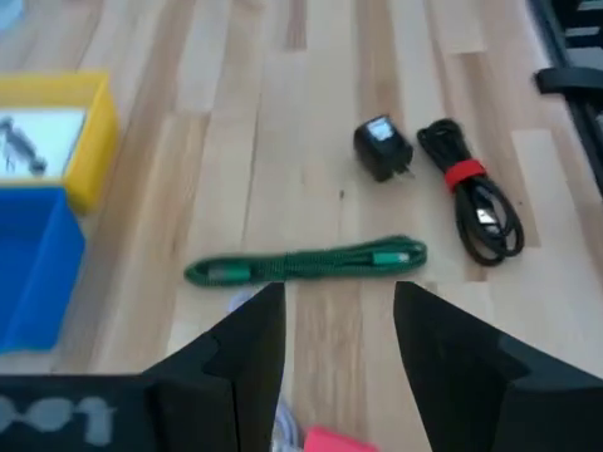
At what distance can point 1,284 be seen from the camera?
31.2cm

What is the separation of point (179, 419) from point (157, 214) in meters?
0.319

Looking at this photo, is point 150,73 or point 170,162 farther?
point 150,73

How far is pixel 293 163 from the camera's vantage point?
349 millimetres

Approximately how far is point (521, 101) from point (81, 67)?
44.5 cm

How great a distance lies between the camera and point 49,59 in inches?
17.64

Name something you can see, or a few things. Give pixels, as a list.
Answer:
- green cable (304, 265)

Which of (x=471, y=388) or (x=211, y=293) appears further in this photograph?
(x=211, y=293)

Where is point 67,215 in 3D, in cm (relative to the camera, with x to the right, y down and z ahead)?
(-16.5, -0.7, 28.6)

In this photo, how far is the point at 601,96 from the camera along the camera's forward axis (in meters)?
0.356

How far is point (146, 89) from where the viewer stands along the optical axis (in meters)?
0.411

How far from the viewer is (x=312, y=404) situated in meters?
0.255

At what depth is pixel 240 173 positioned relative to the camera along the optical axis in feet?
1.142

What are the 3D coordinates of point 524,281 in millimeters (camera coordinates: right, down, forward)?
(156, 39, 281)

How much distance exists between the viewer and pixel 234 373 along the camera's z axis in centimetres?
6.1

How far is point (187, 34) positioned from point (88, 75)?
0.148 metres

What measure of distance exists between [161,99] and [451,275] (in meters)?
0.314

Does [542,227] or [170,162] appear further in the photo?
[170,162]
